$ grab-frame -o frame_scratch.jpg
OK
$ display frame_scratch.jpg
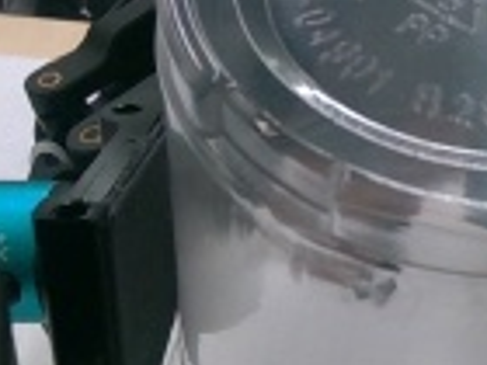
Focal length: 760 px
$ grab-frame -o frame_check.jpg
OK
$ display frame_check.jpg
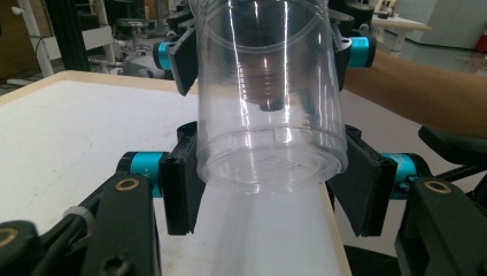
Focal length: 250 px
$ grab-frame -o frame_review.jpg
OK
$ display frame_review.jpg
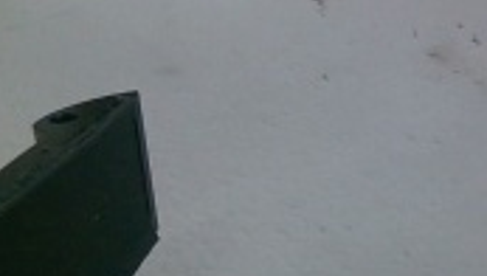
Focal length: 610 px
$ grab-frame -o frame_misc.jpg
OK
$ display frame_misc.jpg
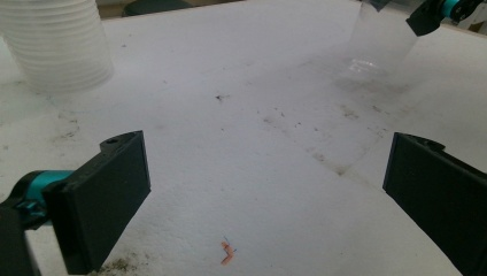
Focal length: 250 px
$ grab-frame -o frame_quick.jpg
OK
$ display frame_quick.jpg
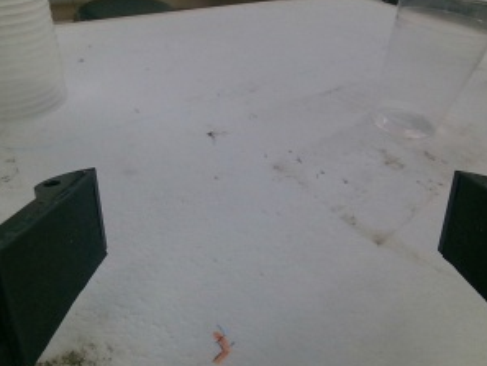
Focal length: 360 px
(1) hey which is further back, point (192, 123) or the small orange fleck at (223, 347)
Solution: Point (192, 123)
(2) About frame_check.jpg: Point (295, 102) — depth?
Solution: About 8.0 centimeters
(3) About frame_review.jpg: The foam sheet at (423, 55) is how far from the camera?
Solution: About 19.1 centimeters
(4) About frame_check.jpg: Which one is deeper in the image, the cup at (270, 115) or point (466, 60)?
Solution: Point (466, 60)
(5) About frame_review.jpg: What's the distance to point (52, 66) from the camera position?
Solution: About 19.9 centimeters
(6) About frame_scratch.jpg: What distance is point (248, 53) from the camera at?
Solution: About 7.2 centimeters
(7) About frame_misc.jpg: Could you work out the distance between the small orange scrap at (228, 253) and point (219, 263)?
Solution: About 0.6 centimeters
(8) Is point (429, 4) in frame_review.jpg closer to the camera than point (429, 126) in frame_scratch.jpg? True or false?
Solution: False
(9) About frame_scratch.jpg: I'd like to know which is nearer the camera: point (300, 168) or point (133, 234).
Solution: Point (300, 168)
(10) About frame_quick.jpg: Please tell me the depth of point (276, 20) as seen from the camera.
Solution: About 45.5 centimeters
